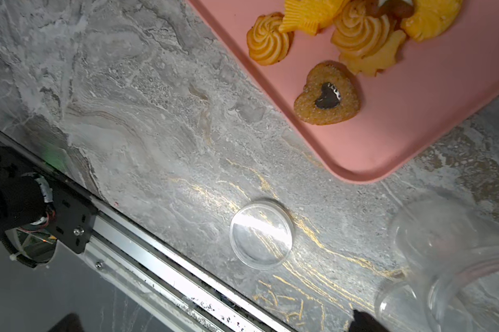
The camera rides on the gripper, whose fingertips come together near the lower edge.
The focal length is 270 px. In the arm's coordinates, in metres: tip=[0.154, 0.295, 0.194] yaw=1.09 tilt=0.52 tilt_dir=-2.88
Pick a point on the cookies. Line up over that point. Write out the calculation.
Cookies: pixel (373, 9)
Spot straight below the gripper: (290, 214)
Gap right in the image ≈ 0.059 m
Gap up in the image ≈ 0.149 m
Image right, in the arm's axes = (cos(yaw), sin(yaw)) = (cos(1.09), sin(1.09)) = (0.462, 0.887)
Image up, in the arm's axes = (-sin(yaw), cos(yaw)) = (-0.887, 0.462)
Move = gap right · image right + gap up · image up = 0.059 · (0.462, 0.887) + 0.149 · (-0.887, 0.462) = (-0.105, 0.121) m
Goal = tip + move = (0.154, 0.295) + (-0.105, 0.121) = (0.049, 0.416) m
Distance to move = √((-0.105)² + 0.121²) = 0.160 m
Lined up before moving (within 0.02 m)? 0.160 ≥ 0.02, so no
